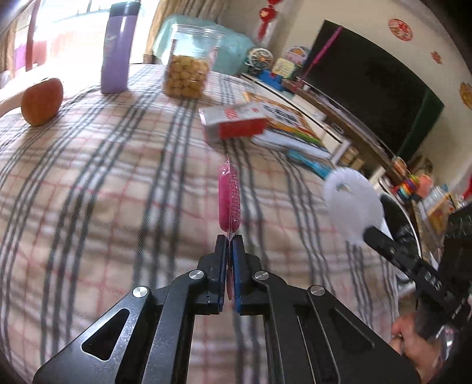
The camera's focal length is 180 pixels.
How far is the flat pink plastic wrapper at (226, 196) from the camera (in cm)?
12.0
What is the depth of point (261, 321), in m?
0.116
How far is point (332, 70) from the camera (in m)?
1.066
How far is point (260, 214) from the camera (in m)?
0.180
